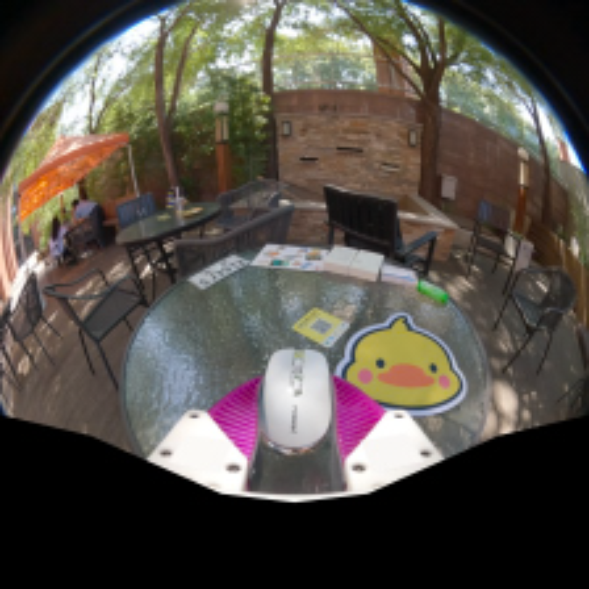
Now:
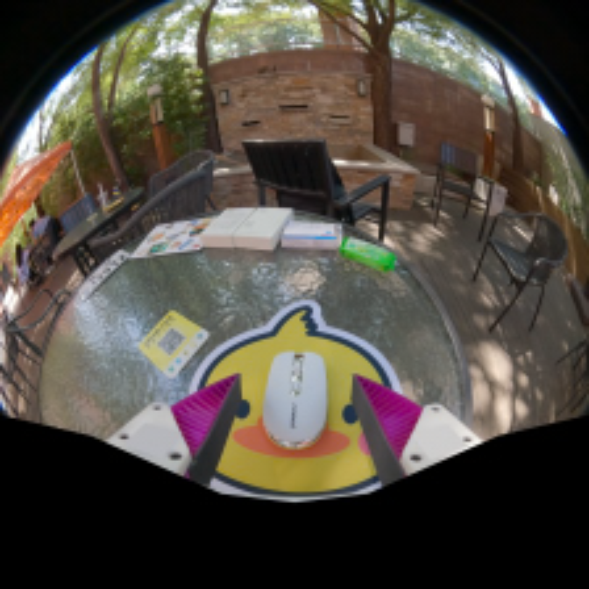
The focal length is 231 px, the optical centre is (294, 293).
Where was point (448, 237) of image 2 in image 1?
[477, 290]
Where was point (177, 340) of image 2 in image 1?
[326, 326]
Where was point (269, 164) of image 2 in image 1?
[346, 211]
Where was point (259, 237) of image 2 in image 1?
[368, 271]
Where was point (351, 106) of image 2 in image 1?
[401, 155]
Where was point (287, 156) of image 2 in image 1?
[364, 208]
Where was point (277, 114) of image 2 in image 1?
[334, 154]
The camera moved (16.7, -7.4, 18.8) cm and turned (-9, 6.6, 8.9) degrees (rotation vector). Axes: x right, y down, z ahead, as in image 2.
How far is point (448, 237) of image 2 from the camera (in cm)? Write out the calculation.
Match in image 1: (477, 290)
Lens distortion: too large to triangulate
Estimated depth: about 171.3 cm
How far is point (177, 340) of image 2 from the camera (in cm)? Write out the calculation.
Match in image 1: (326, 326)
Lens distortion: too large to triangulate
Estimated depth: about 26.7 cm
